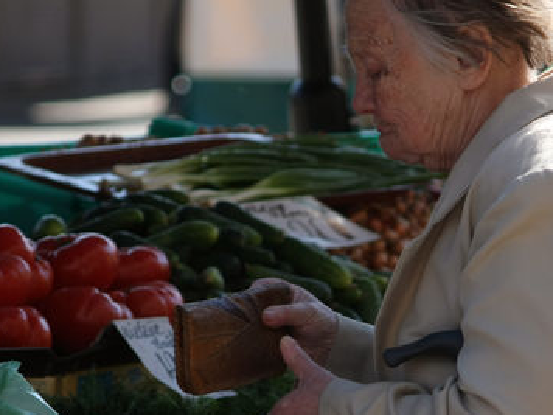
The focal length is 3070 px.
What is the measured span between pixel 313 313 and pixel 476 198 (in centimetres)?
63

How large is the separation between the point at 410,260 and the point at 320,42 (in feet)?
25.7

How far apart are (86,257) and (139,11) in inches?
1237

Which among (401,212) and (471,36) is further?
(401,212)

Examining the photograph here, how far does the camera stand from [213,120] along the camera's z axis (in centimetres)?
2237

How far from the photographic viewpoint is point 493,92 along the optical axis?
3980 millimetres

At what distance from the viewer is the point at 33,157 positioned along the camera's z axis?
1036 cm

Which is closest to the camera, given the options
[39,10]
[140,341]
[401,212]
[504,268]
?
[504,268]

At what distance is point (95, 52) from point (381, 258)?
28.6m

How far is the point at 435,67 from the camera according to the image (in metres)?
3.91

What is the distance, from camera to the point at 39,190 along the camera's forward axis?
967 cm

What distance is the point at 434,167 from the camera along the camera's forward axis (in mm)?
4205

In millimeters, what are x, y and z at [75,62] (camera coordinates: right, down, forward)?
(-2416, -1735, 36912)

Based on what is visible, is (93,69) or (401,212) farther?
(93,69)

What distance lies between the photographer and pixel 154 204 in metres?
8.84

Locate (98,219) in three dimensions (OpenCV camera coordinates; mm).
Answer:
(-487, 34, 8415)

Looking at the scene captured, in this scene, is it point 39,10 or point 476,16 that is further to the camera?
point 39,10

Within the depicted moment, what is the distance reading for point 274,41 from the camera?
2155cm

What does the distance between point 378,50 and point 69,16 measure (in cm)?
3279

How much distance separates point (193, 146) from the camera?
436 inches

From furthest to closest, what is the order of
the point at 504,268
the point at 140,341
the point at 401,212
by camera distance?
the point at 401,212 > the point at 140,341 > the point at 504,268

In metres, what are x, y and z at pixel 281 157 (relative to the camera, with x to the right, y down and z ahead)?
(0.02, -0.17, 10.32)

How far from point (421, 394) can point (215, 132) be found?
25.6 ft
